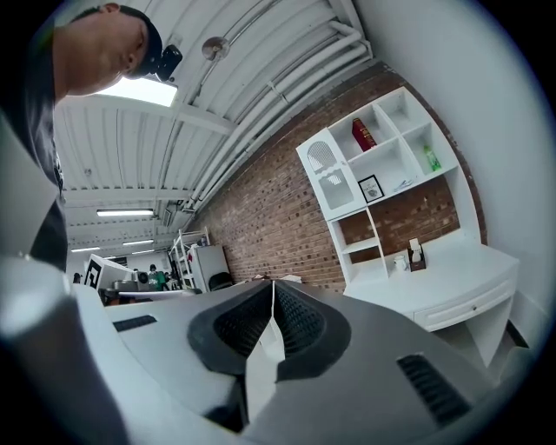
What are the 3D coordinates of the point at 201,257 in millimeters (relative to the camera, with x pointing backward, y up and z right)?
(-2041, -675, -1266)

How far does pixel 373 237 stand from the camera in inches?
35.92

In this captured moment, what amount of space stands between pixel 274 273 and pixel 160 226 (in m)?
4.29

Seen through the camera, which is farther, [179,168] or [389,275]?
[179,168]

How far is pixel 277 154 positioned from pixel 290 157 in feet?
0.70

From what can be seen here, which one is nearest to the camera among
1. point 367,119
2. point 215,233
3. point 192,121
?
point 367,119

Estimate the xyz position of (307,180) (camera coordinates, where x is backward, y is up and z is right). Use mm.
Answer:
(-1335, 403, 332)

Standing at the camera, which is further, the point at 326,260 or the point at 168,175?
the point at 168,175

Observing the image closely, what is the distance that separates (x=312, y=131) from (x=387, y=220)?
1140 millimetres

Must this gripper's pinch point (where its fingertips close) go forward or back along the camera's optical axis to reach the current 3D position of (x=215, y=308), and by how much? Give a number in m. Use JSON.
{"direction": "back", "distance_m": 0.043}

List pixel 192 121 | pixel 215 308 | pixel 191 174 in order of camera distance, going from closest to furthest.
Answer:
pixel 215 308 → pixel 192 121 → pixel 191 174

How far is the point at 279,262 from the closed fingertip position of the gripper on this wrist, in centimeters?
162.2

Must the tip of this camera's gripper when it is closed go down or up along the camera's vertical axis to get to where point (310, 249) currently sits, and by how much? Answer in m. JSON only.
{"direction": "down", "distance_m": 0.274}

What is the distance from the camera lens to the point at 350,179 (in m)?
0.79

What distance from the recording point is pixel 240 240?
2.13m

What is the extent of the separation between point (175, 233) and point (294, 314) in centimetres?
568.3

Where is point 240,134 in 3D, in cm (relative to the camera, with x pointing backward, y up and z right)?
(-136.9, 99.5, -41.7)

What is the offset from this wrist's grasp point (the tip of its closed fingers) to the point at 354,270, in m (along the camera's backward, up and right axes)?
(-0.851, -0.384, 0.669)

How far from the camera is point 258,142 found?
1.70m

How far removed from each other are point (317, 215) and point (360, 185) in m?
0.50

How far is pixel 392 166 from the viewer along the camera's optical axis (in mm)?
775

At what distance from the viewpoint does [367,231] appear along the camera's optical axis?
3.257ft

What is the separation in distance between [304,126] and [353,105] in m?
0.56

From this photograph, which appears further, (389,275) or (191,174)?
(191,174)

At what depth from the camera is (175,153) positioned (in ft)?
5.42

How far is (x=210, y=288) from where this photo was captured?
191.3cm

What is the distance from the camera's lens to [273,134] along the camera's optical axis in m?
1.57
